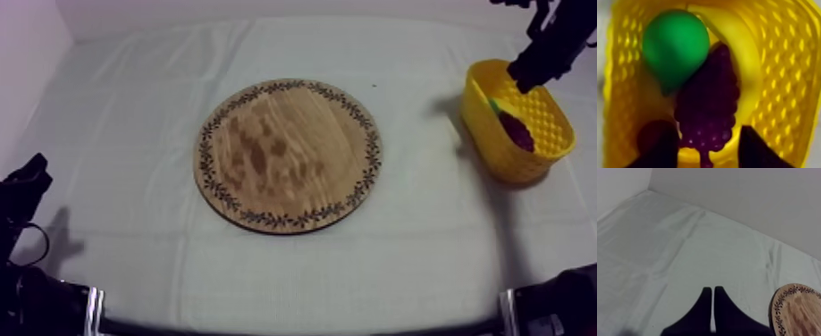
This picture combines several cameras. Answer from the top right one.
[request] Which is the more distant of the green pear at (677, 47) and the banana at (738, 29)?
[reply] banana
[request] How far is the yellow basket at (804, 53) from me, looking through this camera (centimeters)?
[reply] 23.0
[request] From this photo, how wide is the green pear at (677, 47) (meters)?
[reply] 0.064
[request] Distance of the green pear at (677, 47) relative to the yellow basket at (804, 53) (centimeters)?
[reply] 12.0
